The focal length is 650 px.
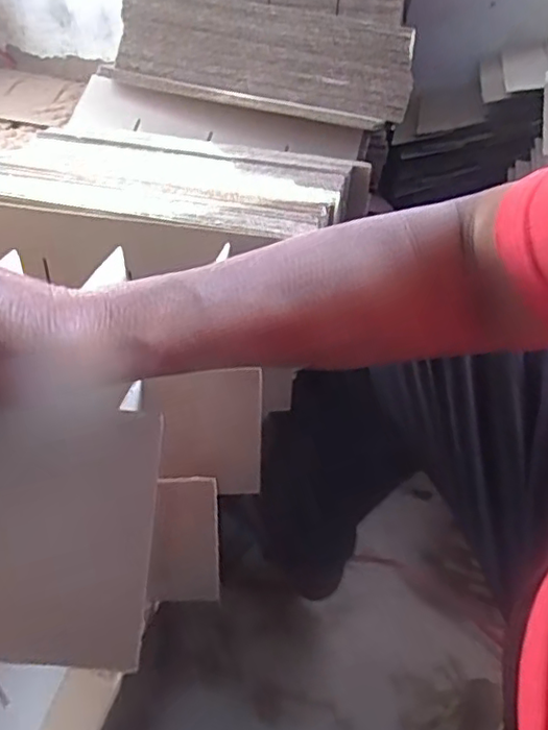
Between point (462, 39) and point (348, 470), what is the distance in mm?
700

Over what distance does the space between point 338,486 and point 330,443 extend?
5.4 cm

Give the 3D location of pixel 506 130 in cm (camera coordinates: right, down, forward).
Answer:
(32.0, -32.6, 90.2)

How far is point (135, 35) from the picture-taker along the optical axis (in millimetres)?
796

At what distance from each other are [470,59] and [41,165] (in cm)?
67.0

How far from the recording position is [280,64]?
78.7 cm

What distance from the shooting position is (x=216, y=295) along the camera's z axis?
0.281 metres

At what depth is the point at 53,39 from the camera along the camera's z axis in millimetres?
1146

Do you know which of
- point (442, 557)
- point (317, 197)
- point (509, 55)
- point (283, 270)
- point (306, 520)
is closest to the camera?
point (283, 270)

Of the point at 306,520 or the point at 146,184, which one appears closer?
the point at 146,184

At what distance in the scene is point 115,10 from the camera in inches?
43.20

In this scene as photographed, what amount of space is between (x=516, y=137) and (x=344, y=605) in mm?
667

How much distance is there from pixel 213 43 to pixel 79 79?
0.489 metres

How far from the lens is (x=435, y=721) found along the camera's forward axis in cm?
77.0

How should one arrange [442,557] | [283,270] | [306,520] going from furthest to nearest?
[442,557] → [306,520] → [283,270]

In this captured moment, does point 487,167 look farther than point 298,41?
Yes

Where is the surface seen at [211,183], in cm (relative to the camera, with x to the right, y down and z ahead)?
(-6.6, -19.2, 66.8)

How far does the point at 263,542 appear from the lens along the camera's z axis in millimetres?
807

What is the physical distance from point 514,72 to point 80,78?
2.473 ft

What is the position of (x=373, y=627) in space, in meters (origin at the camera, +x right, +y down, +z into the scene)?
(0.119, 0.319, 0.825)

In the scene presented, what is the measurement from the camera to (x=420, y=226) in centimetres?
33.1

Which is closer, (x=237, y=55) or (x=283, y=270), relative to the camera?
(x=283, y=270)

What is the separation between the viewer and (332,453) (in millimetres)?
671
